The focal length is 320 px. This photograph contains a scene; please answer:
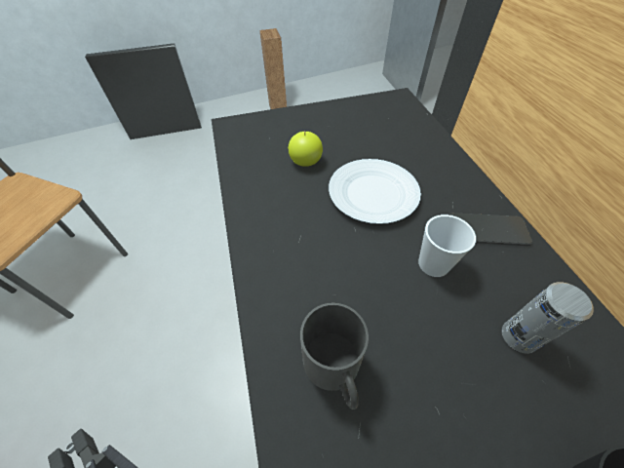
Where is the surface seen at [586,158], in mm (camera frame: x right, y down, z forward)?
(643, -177, 748)

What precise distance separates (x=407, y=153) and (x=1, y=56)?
2.63m

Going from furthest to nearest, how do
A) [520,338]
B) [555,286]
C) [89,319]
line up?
[89,319]
[520,338]
[555,286]

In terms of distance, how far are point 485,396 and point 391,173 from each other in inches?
18.35

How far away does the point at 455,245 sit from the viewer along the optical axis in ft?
1.85

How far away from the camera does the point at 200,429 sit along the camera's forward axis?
123.7 centimetres

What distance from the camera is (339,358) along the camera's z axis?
1.596ft

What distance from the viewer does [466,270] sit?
0.58 metres

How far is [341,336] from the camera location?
507 mm

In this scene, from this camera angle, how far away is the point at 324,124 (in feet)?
2.86

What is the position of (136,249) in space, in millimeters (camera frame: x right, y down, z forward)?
(-976, 84, 1770)

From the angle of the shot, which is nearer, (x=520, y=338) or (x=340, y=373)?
(x=340, y=373)

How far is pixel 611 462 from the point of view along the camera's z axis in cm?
38.2

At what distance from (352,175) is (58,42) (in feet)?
7.95

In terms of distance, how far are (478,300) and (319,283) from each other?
0.27 meters

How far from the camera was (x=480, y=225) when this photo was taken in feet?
2.09

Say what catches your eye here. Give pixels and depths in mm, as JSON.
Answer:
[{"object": "can", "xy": [547, 317], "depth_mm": 411}, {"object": "plate", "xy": [374, 191], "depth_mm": 704}, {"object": "phone", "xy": [497, 228], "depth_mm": 631}, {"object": "mug", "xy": [333, 348], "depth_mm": 496}]
